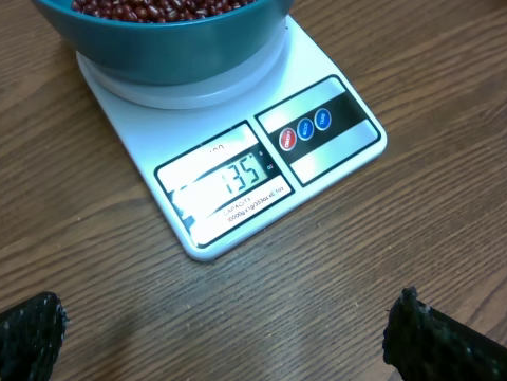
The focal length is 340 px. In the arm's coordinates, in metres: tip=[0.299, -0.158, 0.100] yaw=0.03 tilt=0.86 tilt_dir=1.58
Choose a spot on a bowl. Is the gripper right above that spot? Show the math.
Bowl: pixel (172, 53)
Spot straight below the gripper: (224, 326)
Offset right in the picture: about -0.027 m
Offset up in the picture: about 0.115 m
Picture right, in the arm's axes = (cos(yaw), sin(yaw)) = (cos(0.03), sin(0.03)) = (1.000, 0.030)
Picture up, in the arm's axes = (-sin(yaw), cos(yaw)) = (-0.030, 1.000)
Move = offset right * picture right + offset up * picture up = -0.027 * (1.000, 0.030) + 0.115 * (-0.030, 1.000) = (-0.030, 0.114) m
Target = tip + move = (0.299, -0.158) + (-0.030, 0.114) = (0.269, -0.044) m
Length of the move = sqrt((-0.030)^2 + 0.114^2) = 0.118 m
Lined up (within 0.02 m)? 0.118 >= 0.02, so no
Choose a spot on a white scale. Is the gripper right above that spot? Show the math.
White scale: pixel (245, 139)
Spot straight below the gripper: (224, 326)
Offset right in the picture: about 0.011 m
Offset up in the picture: about 0.109 m
Picture right, in the arm's axes = (cos(yaw), sin(yaw)) = (cos(0.03), sin(0.03)) = (1.000, 0.030)
Picture up, in the arm's axes = (-sin(yaw), cos(yaw)) = (-0.030, 1.000)
Move = offset right * picture right + offset up * picture up = 0.011 * (1.000, 0.030) + 0.109 * (-0.030, 1.000) = (0.008, 0.109) m
Target = tip + move = (0.299, -0.158) + (0.008, 0.109) = (0.307, -0.049) m
Length of the move = sqrt(0.008^2 + 0.109^2) = 0.109 m
Lined up (within 0.02 m)? 0.109 >= 0.02, so no
